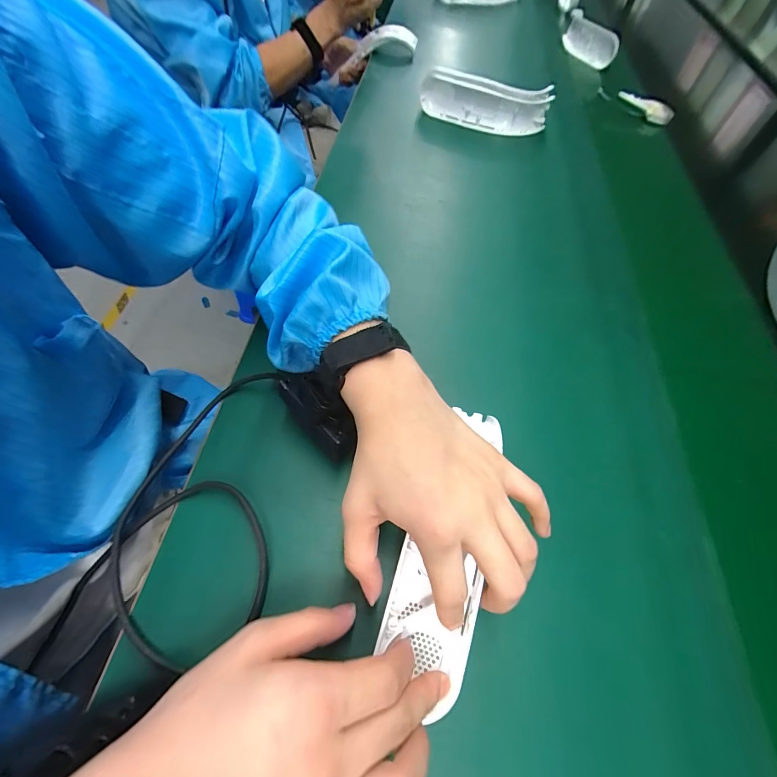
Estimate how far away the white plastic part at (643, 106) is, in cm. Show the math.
Edges: (617, 96), (673, 117)
Actual size ≈ 10.1 cm
Size in pixels = √((673 - 617)² + (117 - 96)²) = 60 px
Focal length ≈ 360 px
Distance = focal length · actual size / size in pixels = 360 · 10.1 / 60 = 60.6 cm
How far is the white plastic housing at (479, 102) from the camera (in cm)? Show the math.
Edges: (420, 93), (546, 114)
Actual size ≈ 19.6 cm
Size in pixels = √((546 - 420)² + (114 - 93)²) = 128 px
Distance = focal length · actual size / size in pixels = 360 · 19.6 / 128 = 55.1 cm
